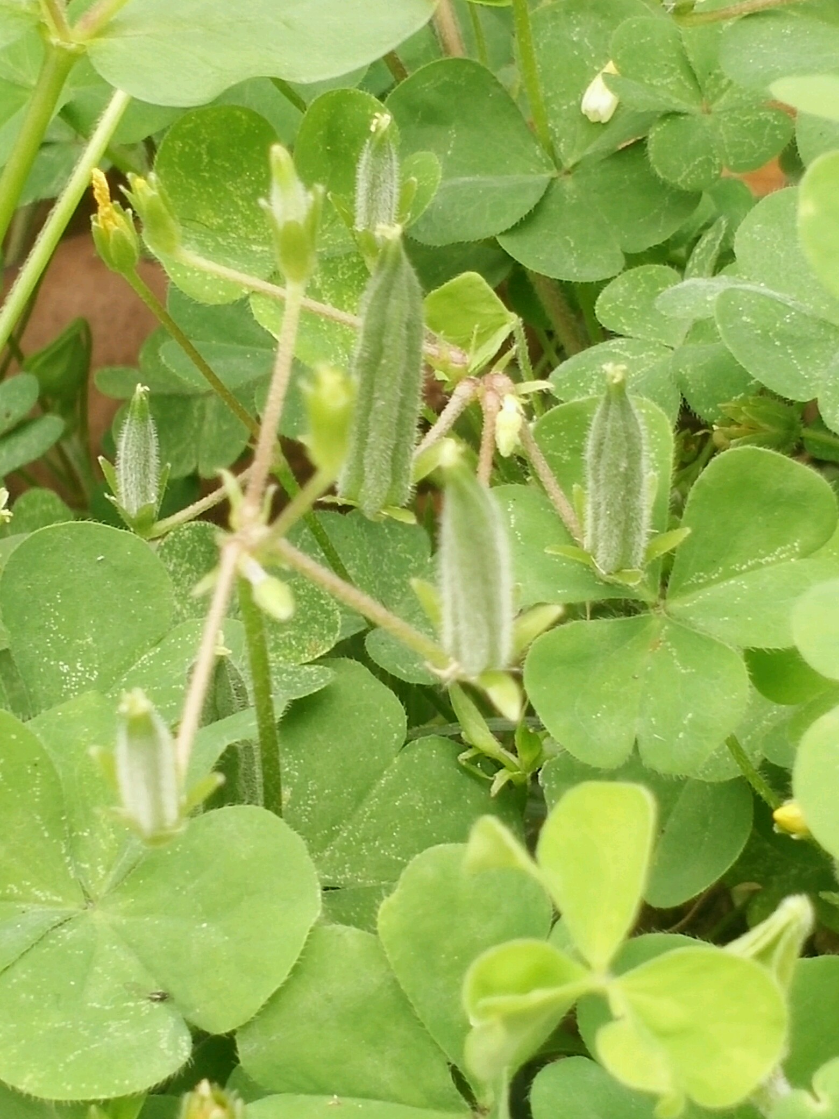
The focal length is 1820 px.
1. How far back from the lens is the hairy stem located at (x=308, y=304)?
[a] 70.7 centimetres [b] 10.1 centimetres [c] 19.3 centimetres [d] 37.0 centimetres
[b] 10.1 centimetres
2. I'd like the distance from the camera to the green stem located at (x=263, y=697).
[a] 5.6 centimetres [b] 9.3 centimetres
[b] 9.3 centimetres
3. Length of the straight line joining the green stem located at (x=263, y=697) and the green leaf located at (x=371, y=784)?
1.5 centimetres
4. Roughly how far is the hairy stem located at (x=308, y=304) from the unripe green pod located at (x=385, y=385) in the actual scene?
1.1 centimetres
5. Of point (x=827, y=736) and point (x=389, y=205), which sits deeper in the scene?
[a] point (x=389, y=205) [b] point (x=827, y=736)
[a] point (x=389, y=205)
